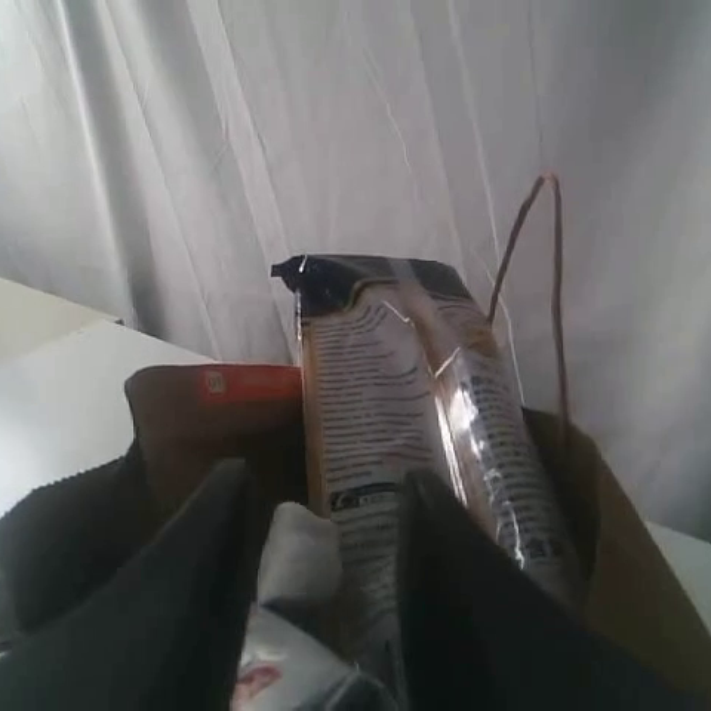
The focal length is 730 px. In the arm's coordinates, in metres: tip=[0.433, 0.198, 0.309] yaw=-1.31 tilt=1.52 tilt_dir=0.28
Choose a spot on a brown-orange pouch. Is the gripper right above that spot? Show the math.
Brown-orange pouch: at (212, 406)
Spot straight below the gripper: (367, 652)
Error right in the image ≈ -0.051 m
Error up in the image ≈ 0.126 m
Image right, in the arm's axes = (cos(yaw), sin(yaw)) = (cos(-1.31), sin(-1.31)) = (0.258, -0.966)
Image up, in the arm's axes = (-sin(yaw), cos(yaw)) = (0.966, 0.258)
Move = error right × image right + error up × image up = -0.051 × (0.258, -0.966) + 0.126 × (0.966, 0.258) = (0.109, 0.082) m
Goal = tip + move = (0.433, 0.198) + (0.109, 0.082) = (0.542, 0.280) m
Distance to move = √(0.109² + 0.082²) = 0.136 m
Lined up (within 0.02 m)? 0.136 ≥ 0.02, so no
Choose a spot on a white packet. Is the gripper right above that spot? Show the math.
White packet: at (296, 571)
Spot straight below the gripper: (367, 652)
Error right in the image ≈ -0.021 m
Error up in the image ≈ 0.050 m
Image right, in the arm's axes = (cos(yaw), sin(yaw)) = (cos(-1.31), sin(-1.31)) = (0.258, -0.966)
Image up, in the arm's axes = (-sin(yaw), cos(yaw)) = (0.966, 0.258)
Move = error right × image right + error up × image up = -0.021 × (0.258, -0.966) + 0.050 × (0.966, 0.258) = (0.043, 0.033) m
Goal = tip + move = (0.433, 0.198) + (0.043, 0.033) = (0.476, 0.231) m
Distance to move = √(0.043² + 0.033²) = 0.054 m
Lined up (within 0.02 m)? 0.054 ≥ 0.02, so no
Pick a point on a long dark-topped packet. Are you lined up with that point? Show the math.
Long dark-topped packet: at (406, 400)
Spot straight below the gripper: (367, 652)
Error right in the image ≈ 0.016 m
Error up in the image ≈ 0.132 m
Image right, in the arm's axes = (cos(yaw), sin(yaw)) = (cos(-1.31), sin(-1.31)) = (0.258, -0.966)
Image up, in the arm's axes = (-sin(yaw), cos(yaw)) = (0.966, 0.258)
Move = error right × image right + error up × image up = 0.016 × (0.258, -0.966) + 0.132 × (0.966, 0.258) = (0.132, 0.019) m
Goal = tip + move = (0.433, 0.198) + (0.132, 0.019) = (0.565, 0.217) m
Distance to move = √(0.132² + 0.019²) = 0.133 m
Lined up (within 0.02 m)? 0.133 ≥ 0.02, so no
